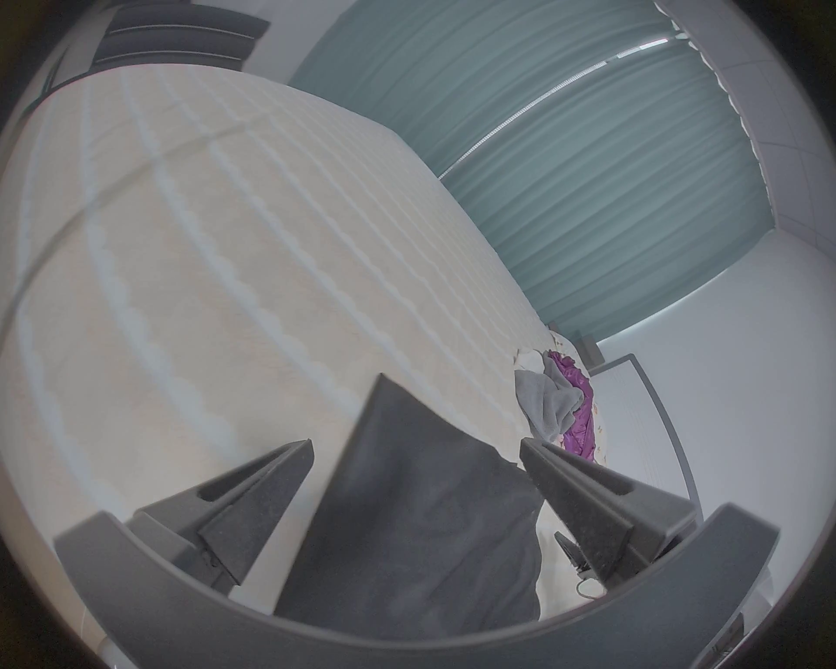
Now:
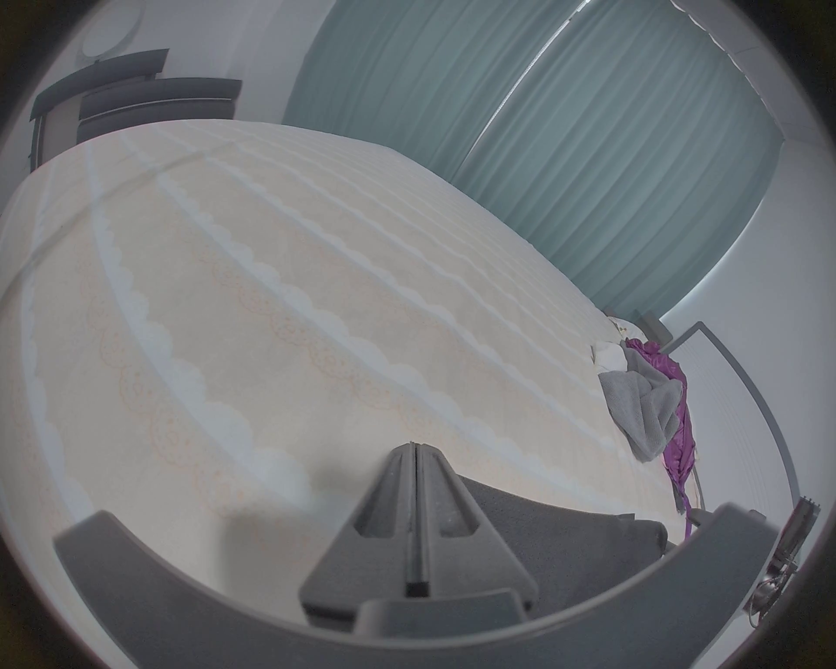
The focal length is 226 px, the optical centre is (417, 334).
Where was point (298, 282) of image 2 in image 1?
[328, 269]
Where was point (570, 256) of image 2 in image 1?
[529, 270]
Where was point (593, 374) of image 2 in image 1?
[511, 369]
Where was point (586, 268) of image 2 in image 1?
[541, 284]
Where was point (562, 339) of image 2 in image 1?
[492, 338]
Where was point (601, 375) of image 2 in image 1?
[517, 371]
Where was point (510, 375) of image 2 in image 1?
[444, 352]
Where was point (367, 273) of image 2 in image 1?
[367, 269]
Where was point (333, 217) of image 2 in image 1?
[346, 218]
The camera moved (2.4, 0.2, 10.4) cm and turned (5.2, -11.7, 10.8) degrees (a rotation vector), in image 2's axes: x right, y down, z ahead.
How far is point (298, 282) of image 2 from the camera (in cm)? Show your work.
Match in image 1: (328, 269)
Lens distortion: too large to triangulate
Depth by eye ≈ 13.5 cm
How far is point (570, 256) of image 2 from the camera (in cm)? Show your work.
Match in image 1: (529, 270)
Lens distortion: too large to triangulate
Depth by eye ≈ 122.0 cm
